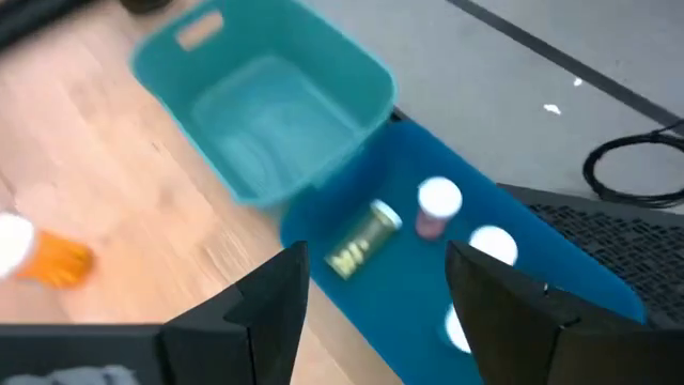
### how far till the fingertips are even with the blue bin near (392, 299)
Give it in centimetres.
11.9 centimetres along the approach axis.

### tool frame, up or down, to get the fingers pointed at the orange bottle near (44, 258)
Move down.

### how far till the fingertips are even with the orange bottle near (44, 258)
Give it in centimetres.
12.0 centimetres along the approach axis.

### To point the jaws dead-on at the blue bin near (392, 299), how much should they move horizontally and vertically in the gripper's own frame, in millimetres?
Move 27 millimetres to the right and 109 millimetres down.

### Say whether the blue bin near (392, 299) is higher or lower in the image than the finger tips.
The blue bin near (392, 299) is lower in the image.

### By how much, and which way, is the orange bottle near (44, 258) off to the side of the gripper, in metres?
0.228 metres to the left, more or less.

